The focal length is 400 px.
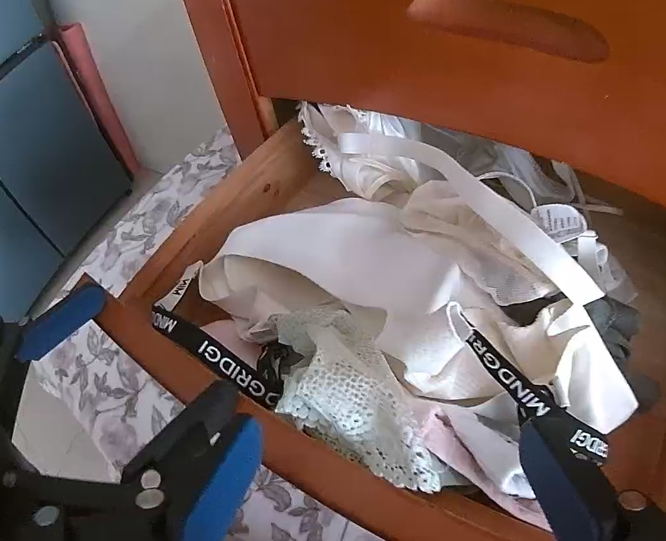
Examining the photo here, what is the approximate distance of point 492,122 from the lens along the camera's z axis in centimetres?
19.7

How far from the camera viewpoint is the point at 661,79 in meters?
0.12

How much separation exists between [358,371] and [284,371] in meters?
0.06

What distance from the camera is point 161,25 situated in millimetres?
896

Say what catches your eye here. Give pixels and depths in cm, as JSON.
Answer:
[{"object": "black lettered waistband", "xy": [212, 354], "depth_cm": 16.8}]

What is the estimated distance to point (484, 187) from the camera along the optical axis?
0.524 ft

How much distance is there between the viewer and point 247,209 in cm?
31.3

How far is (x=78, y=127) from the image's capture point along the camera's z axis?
1.24 meters

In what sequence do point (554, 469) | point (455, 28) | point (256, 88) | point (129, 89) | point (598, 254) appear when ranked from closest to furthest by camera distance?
point (554, 469) → point (455, 28) → point (598, 254) → point (256, 88) → point (129, 89)

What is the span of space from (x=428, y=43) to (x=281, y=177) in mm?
181

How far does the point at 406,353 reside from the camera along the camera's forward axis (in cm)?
15.0

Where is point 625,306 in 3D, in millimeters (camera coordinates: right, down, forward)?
(163, 17, 178)

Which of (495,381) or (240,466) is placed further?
(495,381)

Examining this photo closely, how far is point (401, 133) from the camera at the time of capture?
0.24 m

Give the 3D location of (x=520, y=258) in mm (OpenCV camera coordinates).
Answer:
(87, -7, 171)

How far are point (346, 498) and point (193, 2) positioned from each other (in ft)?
1.07

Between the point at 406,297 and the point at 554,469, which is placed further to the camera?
the point at 406,297

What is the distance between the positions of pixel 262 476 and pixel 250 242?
0.27 metres
